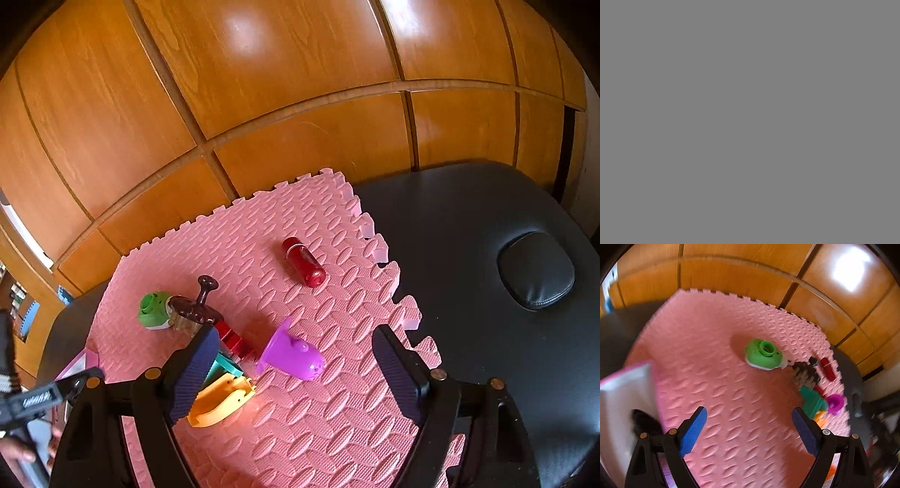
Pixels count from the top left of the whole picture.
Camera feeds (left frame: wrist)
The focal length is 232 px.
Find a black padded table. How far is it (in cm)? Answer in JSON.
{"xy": [488, 263], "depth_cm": 19.2}
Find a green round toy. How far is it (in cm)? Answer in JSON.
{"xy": [152, 309], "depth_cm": 25.5}
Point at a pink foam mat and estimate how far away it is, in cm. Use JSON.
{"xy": [338, 413], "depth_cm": 15.4}
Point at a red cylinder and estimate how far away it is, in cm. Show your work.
Pixel: (303, 263)
Edges: (294, 268), (312, 255)
Size in the image = sqrt((312 - 294)^2 + (268 - 255)^2) = 22 px
True size ≈ 2.5 cm
Depth = focal length * true size / size in the image = 232 * 2.5 / 22 = 26.4 cm
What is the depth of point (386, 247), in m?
0.251
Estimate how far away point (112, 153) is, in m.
0.327
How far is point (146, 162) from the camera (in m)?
0.363
